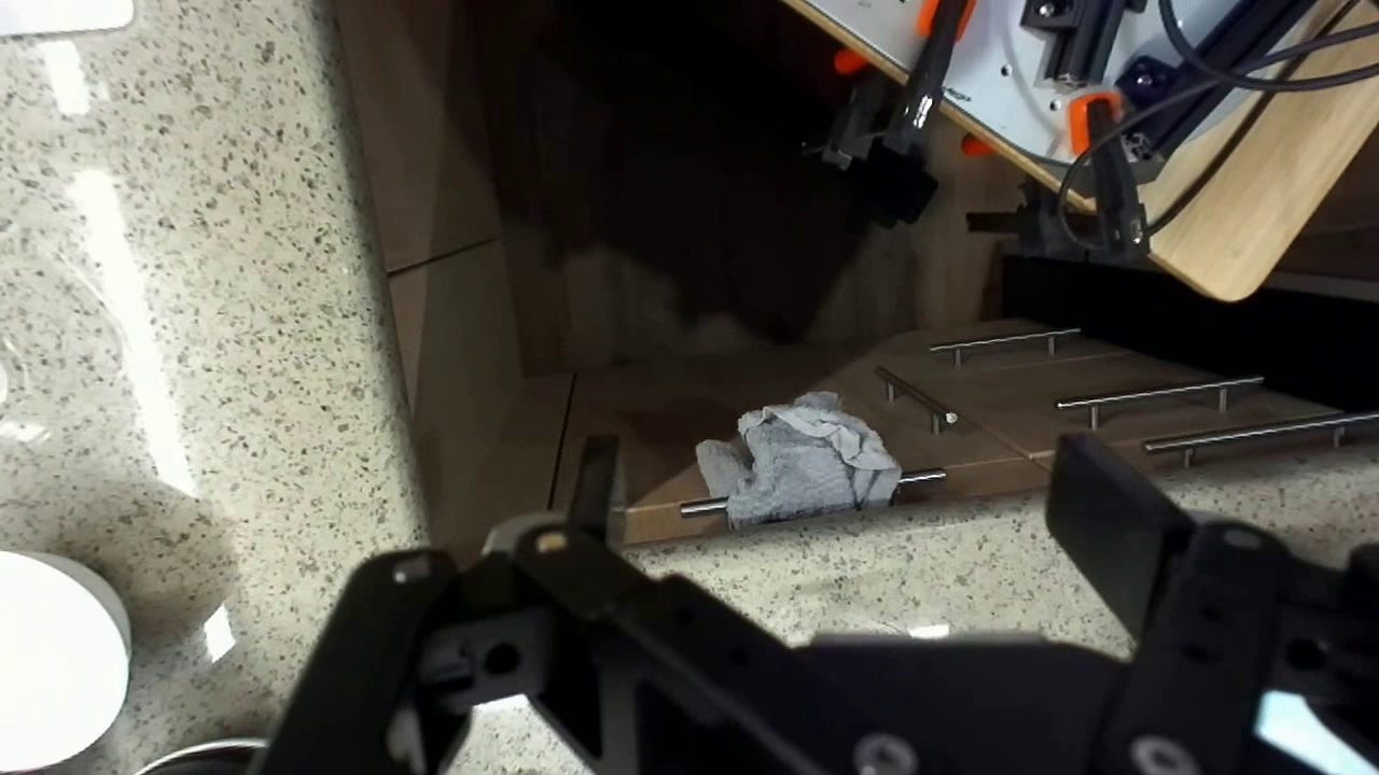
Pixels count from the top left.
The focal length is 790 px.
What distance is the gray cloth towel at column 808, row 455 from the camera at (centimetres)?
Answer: Looking through the camera, the gray cloth towel at column 808, row 455 is about 58.4 centimetres away.
